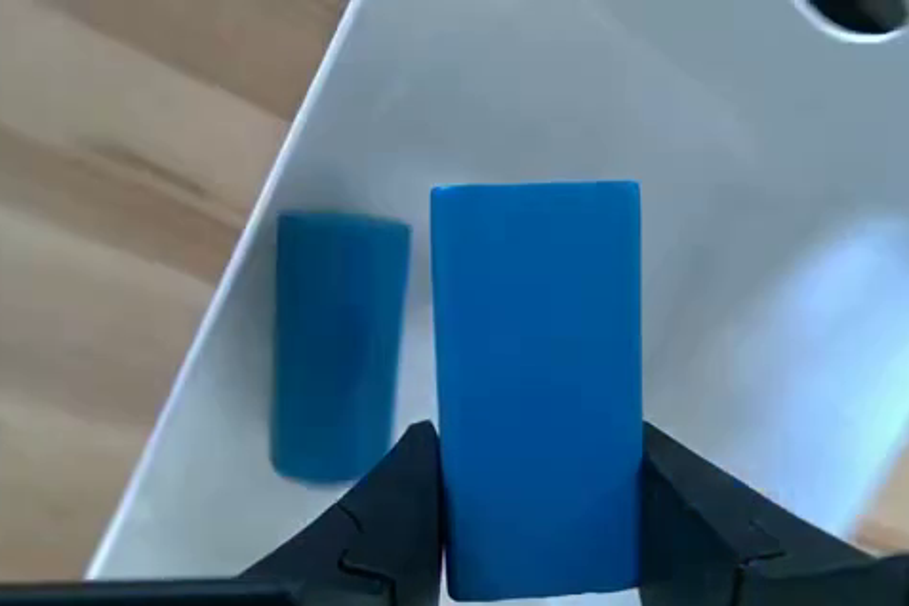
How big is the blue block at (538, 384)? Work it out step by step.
True span ≈ 5.7 cm
Edge pixels: (534, 185), (544, 595)
Apparent span = √((544 - 534)² + (595 - 185)²) = 410 px
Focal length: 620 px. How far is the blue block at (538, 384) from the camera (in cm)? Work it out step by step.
Depth = focal length × true span / apparent span = 620 × 5.7 / 410 = 8.6 cm
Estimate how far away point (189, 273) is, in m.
0.15
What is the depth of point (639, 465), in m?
0.09
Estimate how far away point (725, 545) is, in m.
0.06
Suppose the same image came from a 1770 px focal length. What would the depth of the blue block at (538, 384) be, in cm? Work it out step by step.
Depth = focal length × true span / apparent span = 1770 × 5.7 / 410 = 24.6 cm
